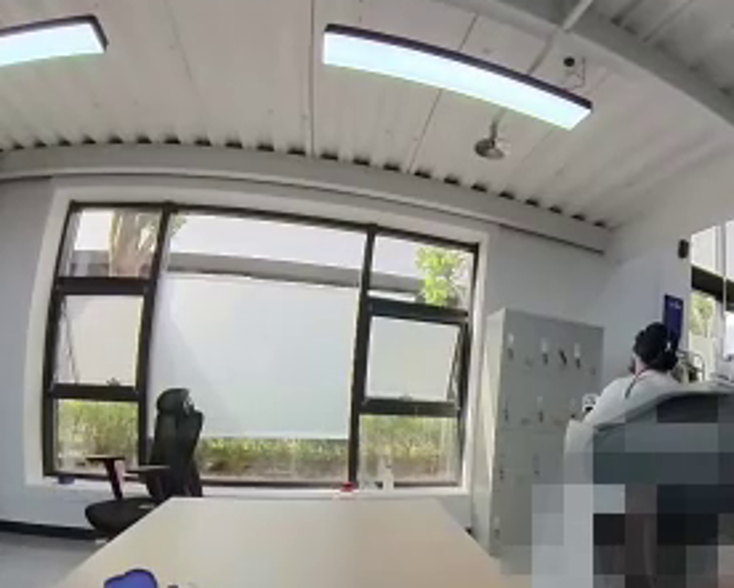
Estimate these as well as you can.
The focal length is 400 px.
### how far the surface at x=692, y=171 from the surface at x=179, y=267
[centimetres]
401.5 cm

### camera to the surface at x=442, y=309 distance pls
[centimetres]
359.8 cm

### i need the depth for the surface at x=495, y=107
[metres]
2.430 m

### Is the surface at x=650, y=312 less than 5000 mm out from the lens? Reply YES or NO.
YES

